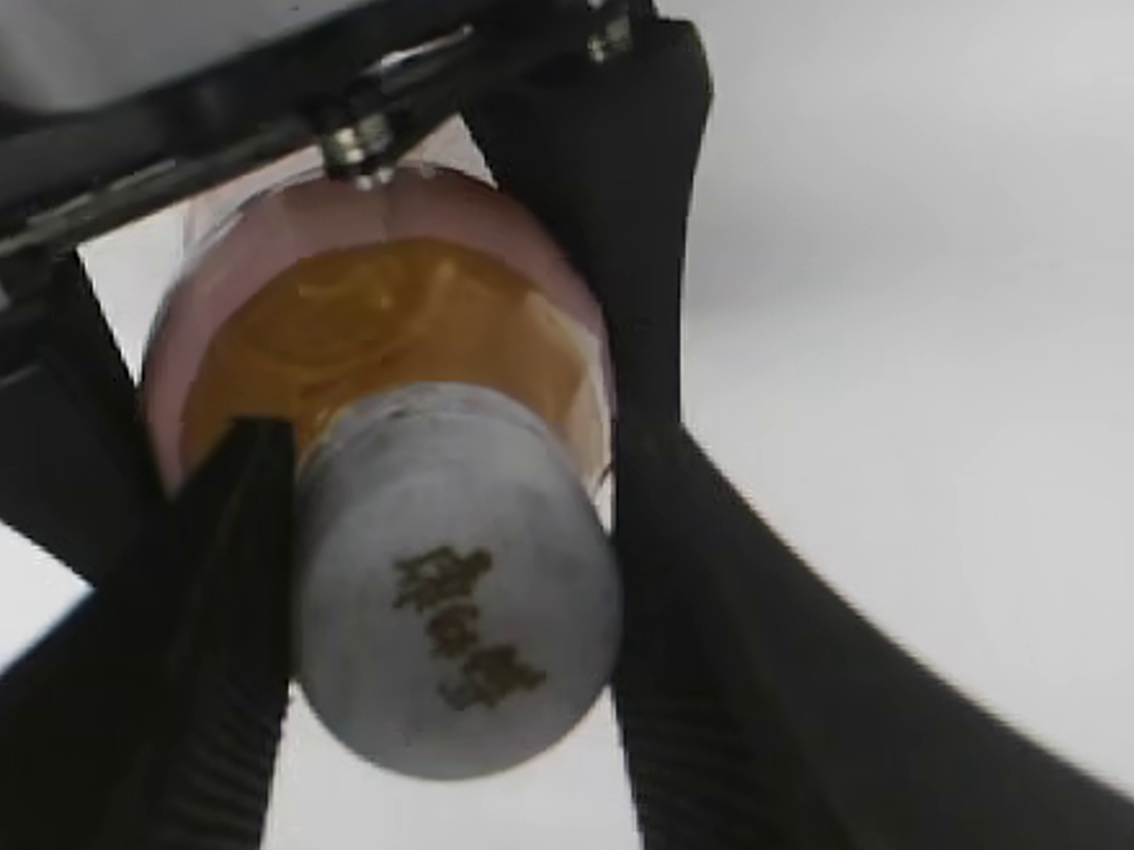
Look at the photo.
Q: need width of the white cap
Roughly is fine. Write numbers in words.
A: twenty-five millimetres
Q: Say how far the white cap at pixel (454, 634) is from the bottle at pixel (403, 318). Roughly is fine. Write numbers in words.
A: forty-three millimetres
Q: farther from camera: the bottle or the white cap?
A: the bottle
